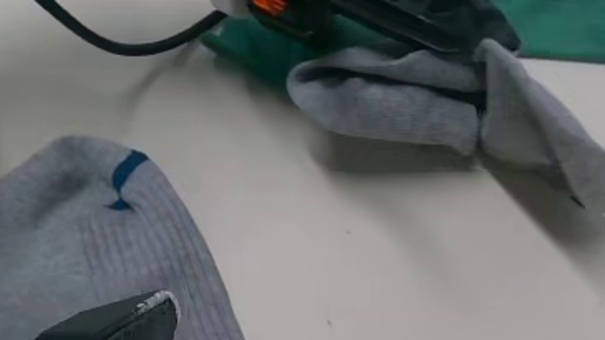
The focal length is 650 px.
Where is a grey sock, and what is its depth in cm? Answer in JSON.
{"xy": [418, 98], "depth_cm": 24.7}
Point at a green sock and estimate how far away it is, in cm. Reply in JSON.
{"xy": [572, 12], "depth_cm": 33.1}
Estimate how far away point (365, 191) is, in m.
0.252
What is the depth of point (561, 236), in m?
0.234
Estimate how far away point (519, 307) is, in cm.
21.4
